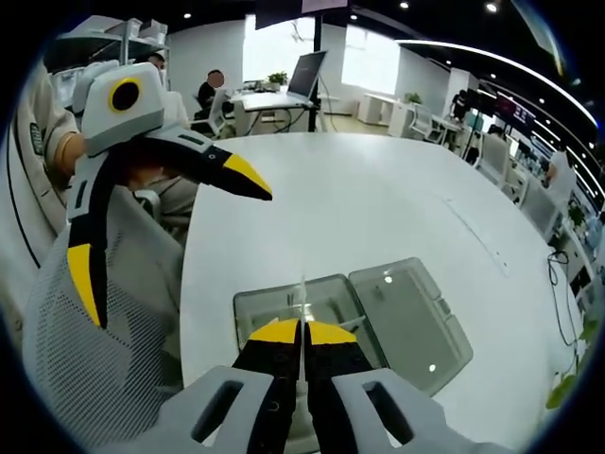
Query: Please tell me the depth of the point at <250, 234> as seen from the camera. (in cm) Round it. Just the number.
Result: 30
Query: Who's farther from the camera here, the point at <422, 195> or the box @ <260, 306>?
Result: point at <422, 195>
Query: Judging by depth only, is the point at <386, 329> nearer to the viewer than the point at <176, 310>? Write 1 for yes and 0 for no.
Result: 1
Query: So how far is the point at <176, 310> from the box @ <260, 306>? (in cm) Round it. Just the number.
Result: 13
